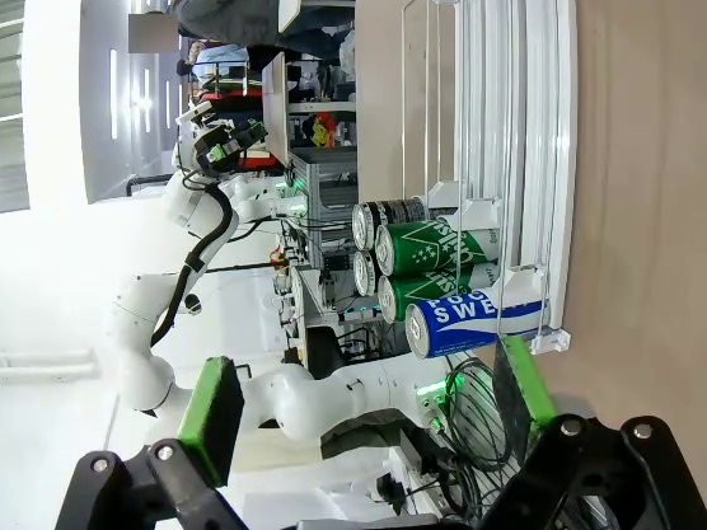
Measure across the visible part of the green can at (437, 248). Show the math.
True span ≈ 5.0 cm
Endpoints: (434, 221), (440, 269)
Span in the image = sqrt((440 - 434)^2 + (269 - 221)^2) = 48 px
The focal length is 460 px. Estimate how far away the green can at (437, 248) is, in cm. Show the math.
Depth = focal length * true span / span in the image = 460 * 5.0 / 48 = 47.9 cm
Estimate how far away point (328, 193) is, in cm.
297.0
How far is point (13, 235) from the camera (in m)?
3.294
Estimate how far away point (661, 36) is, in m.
0.273
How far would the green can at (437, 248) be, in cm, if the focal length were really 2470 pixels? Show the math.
Depth = focal length * true span / span in the image = 2470 * 5.0 / 48 = 257.3 cm
